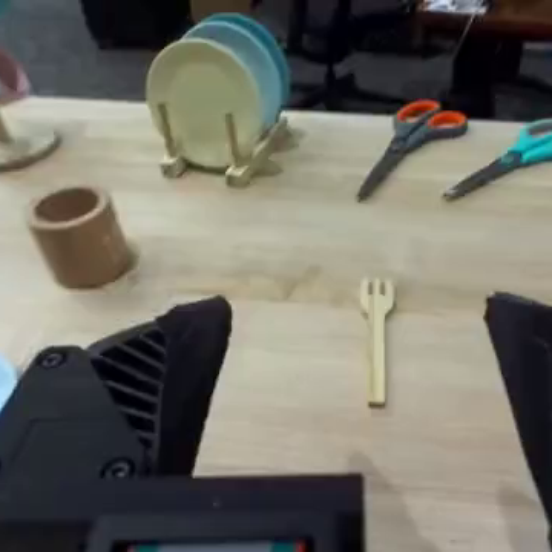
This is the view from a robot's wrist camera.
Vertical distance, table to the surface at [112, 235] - 3.5 cm
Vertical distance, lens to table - 28.8 cm
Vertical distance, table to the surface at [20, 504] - 20.8 cm
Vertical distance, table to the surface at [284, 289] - 0.0 cm
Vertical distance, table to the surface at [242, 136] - 4.4 cm
